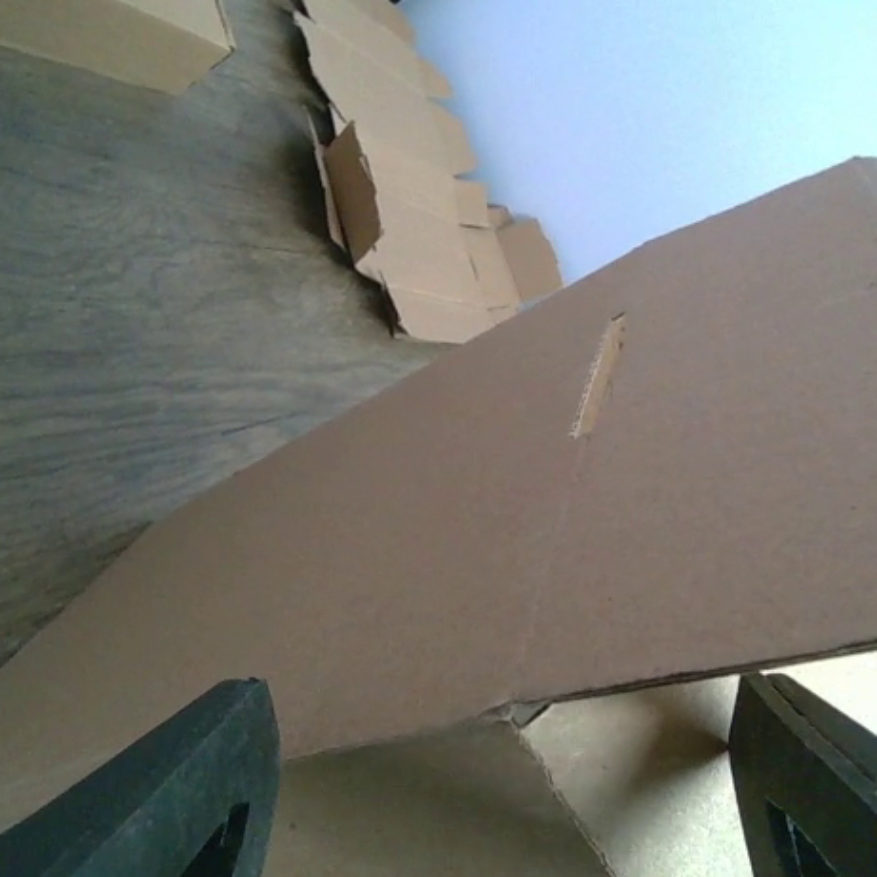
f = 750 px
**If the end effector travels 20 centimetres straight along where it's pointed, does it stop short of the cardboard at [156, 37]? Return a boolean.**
true

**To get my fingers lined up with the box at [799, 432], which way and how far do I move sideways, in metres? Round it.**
Centering the tool tip on the box at [799, 432] calls for a sideways translation of 0.04 metres to the right.

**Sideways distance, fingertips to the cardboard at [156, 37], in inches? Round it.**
For the fingers to line up with the cardboard at [156, 37], the hand should shift 7 inches to the left.

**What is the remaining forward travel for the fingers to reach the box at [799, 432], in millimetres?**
Moving straight along its axis, the tool tip reaches the level of the box at [799, 432] after 15 millimetres.

